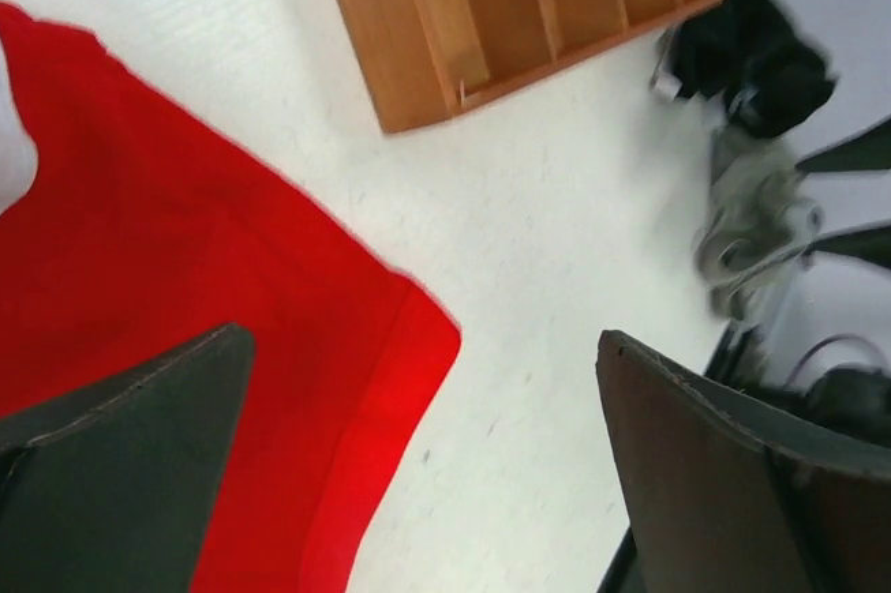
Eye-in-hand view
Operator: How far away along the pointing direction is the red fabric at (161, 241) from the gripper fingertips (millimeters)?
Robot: Close to 64 mm.
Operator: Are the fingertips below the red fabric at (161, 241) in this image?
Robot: Yes.
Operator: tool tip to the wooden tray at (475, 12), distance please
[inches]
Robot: 9.5 in in a straight line.
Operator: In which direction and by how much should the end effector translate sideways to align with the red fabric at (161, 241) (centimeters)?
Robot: About 9.9 cm left.
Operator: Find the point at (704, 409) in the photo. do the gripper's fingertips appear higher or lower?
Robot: In the photo, the gripper's fingertips appear higher than the point at (704, 409).
